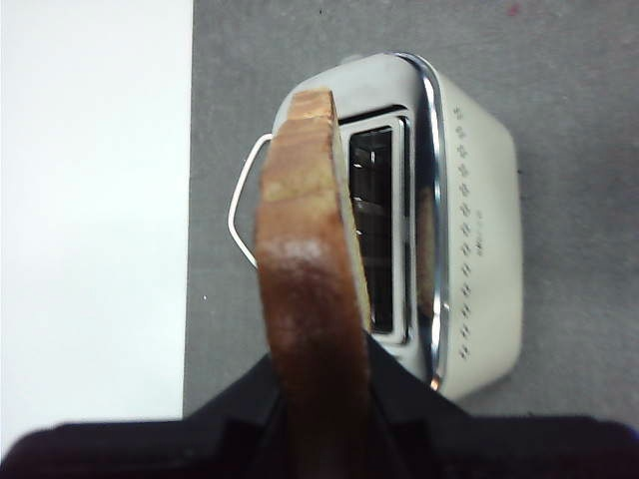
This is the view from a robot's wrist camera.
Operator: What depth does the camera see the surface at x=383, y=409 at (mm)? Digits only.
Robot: 82
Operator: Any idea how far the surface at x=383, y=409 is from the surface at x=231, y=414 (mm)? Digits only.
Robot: 27
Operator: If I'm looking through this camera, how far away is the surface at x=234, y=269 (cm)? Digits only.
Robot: 68.0
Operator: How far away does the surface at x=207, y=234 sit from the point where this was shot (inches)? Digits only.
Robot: 28.7
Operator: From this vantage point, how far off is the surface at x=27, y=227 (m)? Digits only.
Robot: 0.570
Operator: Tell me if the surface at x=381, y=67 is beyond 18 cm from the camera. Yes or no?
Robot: Yes.
